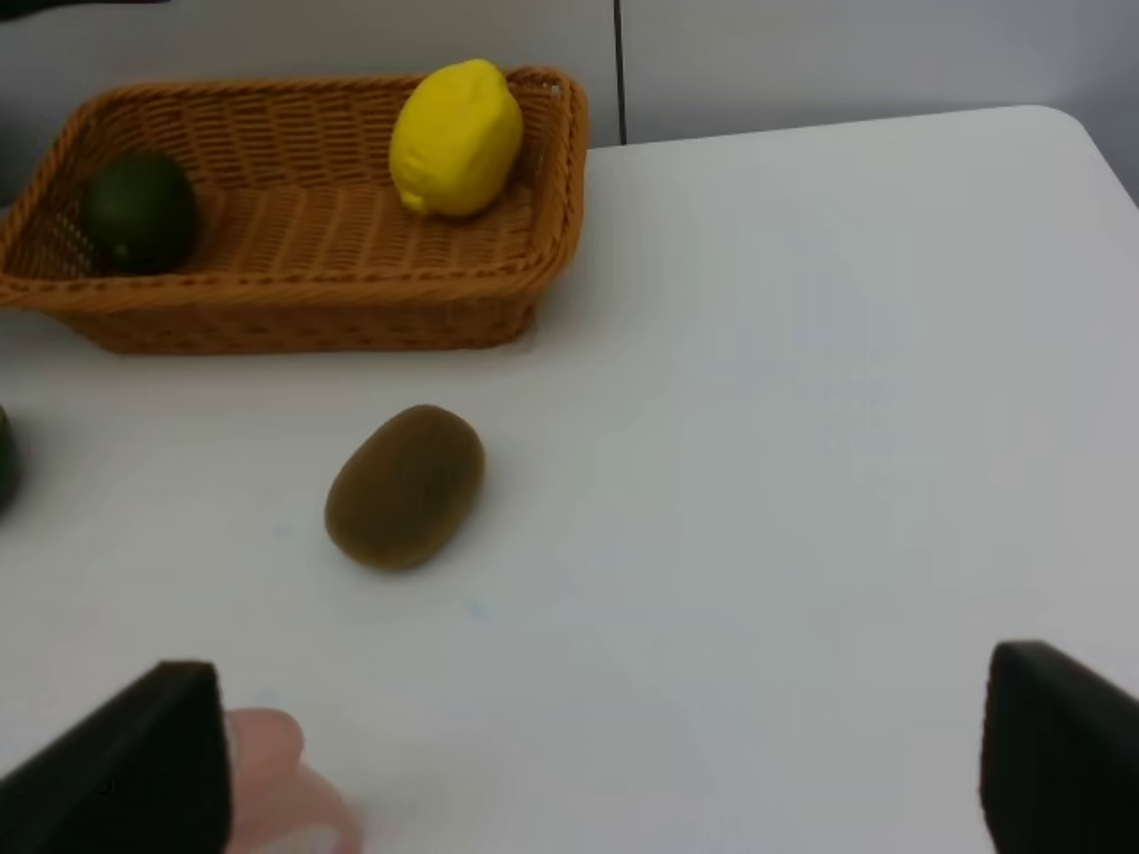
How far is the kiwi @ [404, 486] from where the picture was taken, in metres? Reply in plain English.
The kiwi @ [404, 486] sits 0.455 m from the camera.
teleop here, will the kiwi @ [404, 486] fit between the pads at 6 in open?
Yes.
